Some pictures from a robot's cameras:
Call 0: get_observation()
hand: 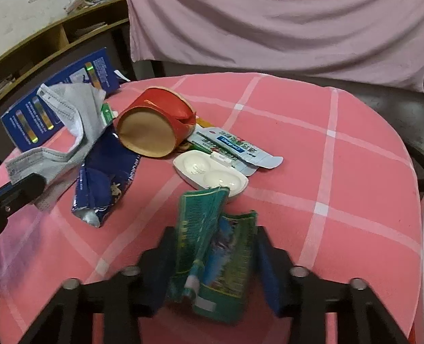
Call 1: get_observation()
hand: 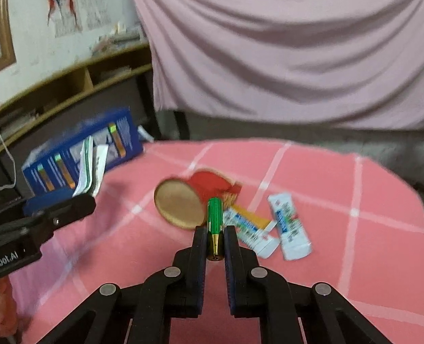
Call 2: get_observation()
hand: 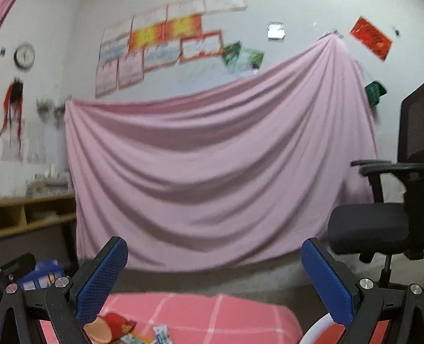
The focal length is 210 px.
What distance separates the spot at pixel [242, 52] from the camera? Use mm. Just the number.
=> 1091
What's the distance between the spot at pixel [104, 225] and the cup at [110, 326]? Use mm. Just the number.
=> 992
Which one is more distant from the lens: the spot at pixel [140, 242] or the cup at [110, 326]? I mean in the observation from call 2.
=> spot at pixel [140, 242]
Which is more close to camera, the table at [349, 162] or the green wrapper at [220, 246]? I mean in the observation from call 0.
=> green wrapper
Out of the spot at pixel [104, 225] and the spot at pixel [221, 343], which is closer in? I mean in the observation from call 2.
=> spot at pixel [221, 343]
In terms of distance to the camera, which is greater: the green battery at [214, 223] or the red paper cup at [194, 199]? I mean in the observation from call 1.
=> red paper cup
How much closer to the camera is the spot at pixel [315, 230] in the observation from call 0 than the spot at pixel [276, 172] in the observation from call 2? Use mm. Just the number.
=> 893
